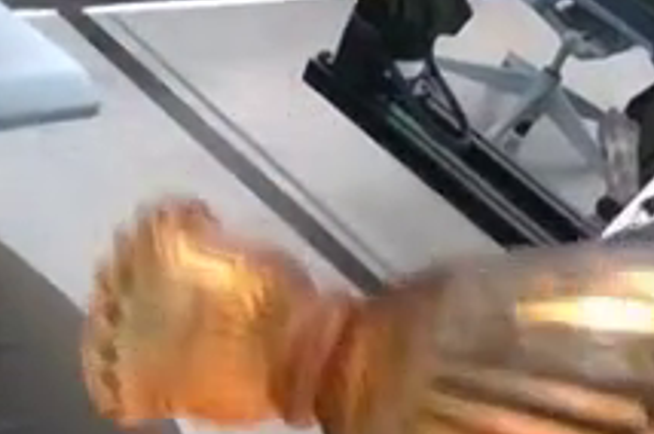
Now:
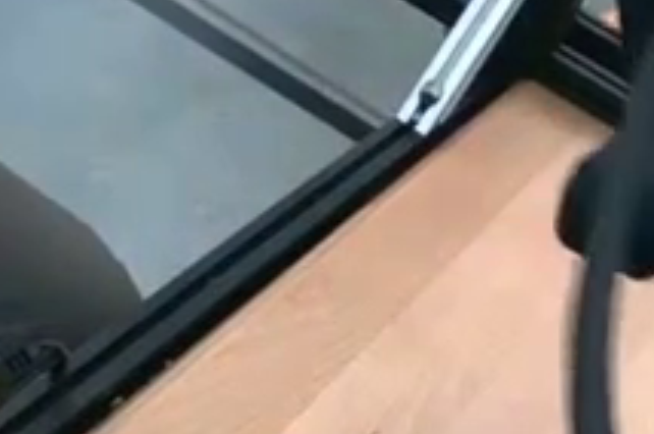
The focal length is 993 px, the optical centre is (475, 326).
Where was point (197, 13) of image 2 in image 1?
[298, 205]
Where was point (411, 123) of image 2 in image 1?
hidden
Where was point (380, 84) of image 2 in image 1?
hidden
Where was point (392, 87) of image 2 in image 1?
hidden
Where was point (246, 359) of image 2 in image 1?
out of view
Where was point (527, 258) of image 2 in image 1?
out of view
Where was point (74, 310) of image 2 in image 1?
out of view
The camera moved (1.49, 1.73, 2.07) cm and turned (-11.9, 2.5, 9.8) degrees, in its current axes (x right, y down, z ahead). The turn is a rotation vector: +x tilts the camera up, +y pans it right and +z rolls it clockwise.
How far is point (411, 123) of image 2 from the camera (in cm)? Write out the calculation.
Same point in image 1: hidden, so can't triangulate
Depth ≈ 52.2 cm
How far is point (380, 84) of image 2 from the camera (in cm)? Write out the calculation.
Same point in image 1: hidden, so can't triangulate
Depth ≈ 194.8 cm
